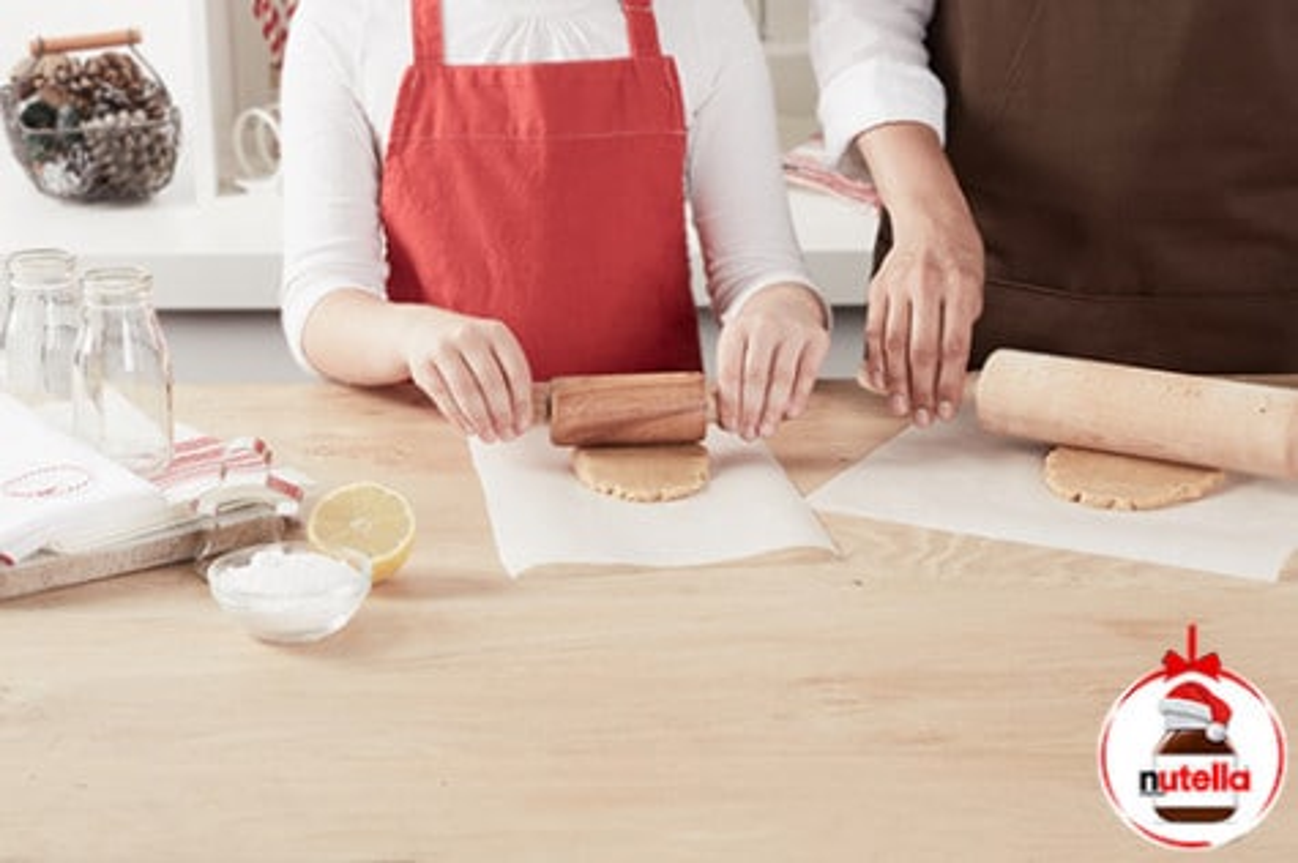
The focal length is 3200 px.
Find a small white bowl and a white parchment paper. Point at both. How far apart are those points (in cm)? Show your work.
Small white bowl: pixel (291, 591), depth ≈ 180.7 cm
White parchment paper: pixel (640, 528), depth ≈ 196.9 cm
Difference in the image plane ≈ 19.9 cm
Depth difference = 196.9 - 180.7 = 16.2 cm
Total distance = sqrt(difference in the image plane^2 + depth difference^2) = sqrt(19.9^2 + 16.2^2) = 25.7 cm
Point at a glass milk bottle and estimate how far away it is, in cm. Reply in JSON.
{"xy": [124, 372], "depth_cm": 201.0}
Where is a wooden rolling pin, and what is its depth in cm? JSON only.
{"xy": [624, 408], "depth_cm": 206.8}
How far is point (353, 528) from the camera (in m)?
1.901
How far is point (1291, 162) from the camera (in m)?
2.344
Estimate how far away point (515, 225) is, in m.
2.312
